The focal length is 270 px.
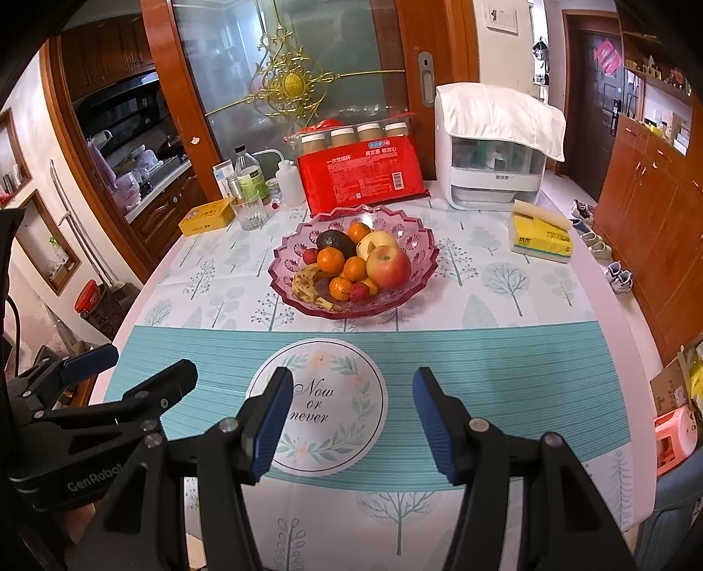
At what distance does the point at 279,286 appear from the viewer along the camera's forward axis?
40.3 cm

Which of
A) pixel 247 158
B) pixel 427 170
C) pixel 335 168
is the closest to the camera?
pixel 335 168

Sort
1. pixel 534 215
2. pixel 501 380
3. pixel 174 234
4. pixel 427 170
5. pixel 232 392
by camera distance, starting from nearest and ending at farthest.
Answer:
pixel 501 380
pixel 232 392
pixel 534 215
pixel 427 170
pixel 174 234

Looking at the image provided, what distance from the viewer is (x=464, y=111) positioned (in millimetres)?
386

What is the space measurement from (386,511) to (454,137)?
62.9 cm

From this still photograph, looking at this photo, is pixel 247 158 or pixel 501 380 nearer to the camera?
pixel 501 380

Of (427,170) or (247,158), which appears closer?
(247,158)

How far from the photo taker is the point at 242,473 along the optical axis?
6.1cm

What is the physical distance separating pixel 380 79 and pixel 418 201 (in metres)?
0.365

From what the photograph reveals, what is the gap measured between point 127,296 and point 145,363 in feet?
4.171

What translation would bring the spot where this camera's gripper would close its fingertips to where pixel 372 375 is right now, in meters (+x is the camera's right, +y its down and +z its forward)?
(0.026, 0.065, 0.232)

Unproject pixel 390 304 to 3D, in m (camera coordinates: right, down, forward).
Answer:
(0.050, 0.003, 0.346)

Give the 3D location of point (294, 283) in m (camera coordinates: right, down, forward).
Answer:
(-0.088, -0.029, 0.400)

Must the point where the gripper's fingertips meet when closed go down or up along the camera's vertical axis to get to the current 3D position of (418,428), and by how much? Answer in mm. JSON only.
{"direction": "down", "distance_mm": 121}

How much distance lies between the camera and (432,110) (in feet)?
1.819

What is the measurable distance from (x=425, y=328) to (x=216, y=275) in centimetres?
46.6

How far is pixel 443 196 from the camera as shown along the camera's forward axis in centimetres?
62.6

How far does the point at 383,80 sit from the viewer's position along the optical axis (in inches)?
20.82

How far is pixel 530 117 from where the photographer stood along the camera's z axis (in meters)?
0.360

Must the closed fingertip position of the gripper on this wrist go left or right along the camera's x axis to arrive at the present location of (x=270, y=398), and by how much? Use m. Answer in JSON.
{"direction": "left", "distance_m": 0.032}

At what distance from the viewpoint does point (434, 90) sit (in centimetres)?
51.0

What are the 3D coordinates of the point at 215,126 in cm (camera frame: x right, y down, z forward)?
(-42.7, -55.1, 62.6)

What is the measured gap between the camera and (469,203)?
56.6 centimetres

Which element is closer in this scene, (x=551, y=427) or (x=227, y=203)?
(x=551, y=427)

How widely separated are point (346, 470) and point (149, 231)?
5.429 ft

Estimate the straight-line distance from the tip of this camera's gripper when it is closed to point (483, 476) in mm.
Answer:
82

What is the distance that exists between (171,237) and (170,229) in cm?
5.4
